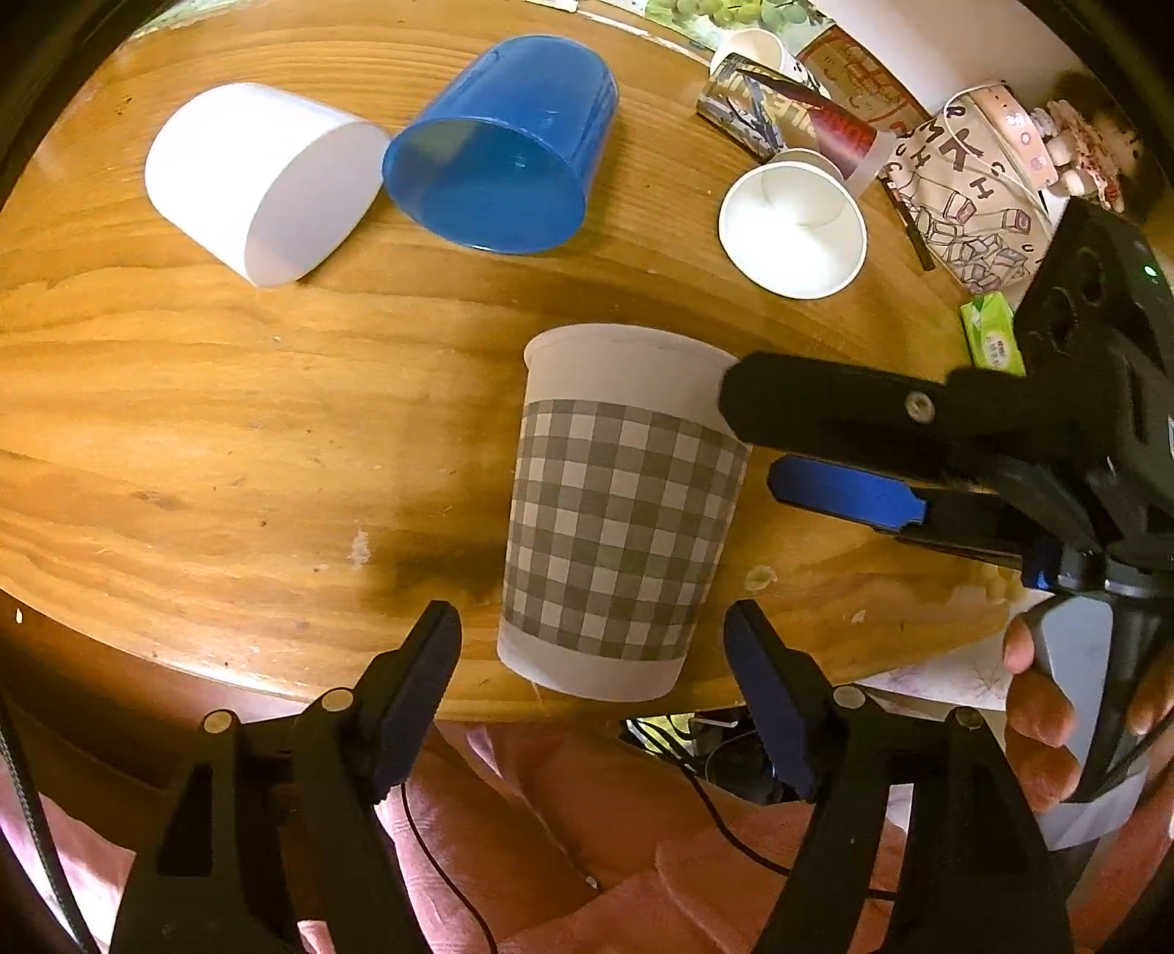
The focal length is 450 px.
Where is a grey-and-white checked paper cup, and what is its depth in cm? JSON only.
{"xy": [617, 514], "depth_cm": 9.4}
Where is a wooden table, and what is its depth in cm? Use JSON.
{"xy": [257, 412], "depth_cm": 11.7}
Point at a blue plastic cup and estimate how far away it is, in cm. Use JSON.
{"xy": [507, 147], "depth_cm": 10.4}
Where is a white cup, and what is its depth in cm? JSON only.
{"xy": [265, 180], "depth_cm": 7.4}
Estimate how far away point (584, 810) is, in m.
0.353
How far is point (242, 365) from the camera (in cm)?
11.5
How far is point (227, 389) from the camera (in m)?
0.113
